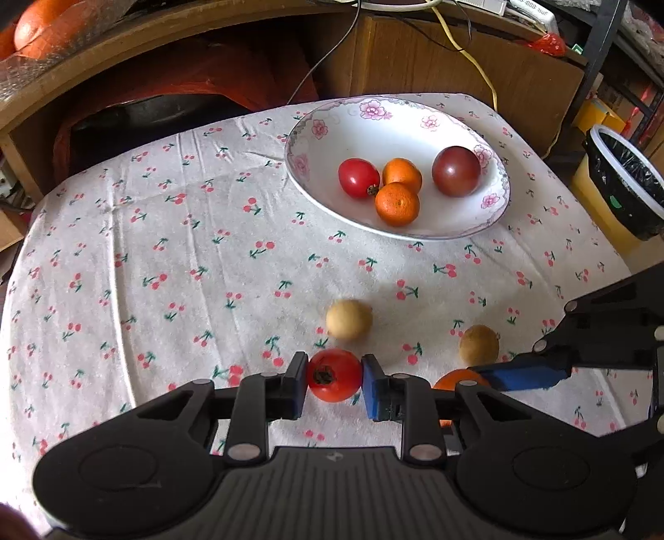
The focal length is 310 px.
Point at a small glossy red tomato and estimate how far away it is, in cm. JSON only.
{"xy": [358, 177], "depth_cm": 21.1}
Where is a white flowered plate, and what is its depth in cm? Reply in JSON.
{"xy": [374, 128], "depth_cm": 27.0}
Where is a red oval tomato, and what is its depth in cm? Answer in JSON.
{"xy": [333, 370], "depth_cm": 14.4}
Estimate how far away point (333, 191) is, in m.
0.224
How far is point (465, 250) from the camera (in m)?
0.220
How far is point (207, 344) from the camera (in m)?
0.173
